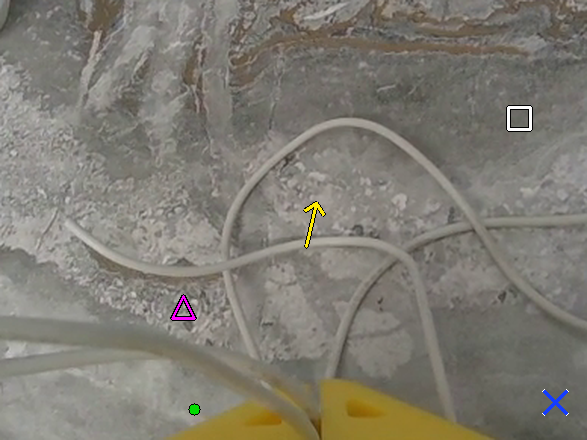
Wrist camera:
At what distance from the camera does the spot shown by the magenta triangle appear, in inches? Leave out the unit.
5.0
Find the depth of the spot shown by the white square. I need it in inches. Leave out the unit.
4.5
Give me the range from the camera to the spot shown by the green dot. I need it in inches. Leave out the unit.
4.7
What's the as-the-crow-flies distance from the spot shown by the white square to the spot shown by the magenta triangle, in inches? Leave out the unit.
3.1
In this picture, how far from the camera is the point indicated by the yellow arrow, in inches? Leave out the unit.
4.9
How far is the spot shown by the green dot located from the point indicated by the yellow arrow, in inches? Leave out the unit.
1.9
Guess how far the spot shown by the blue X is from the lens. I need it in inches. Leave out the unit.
3.9
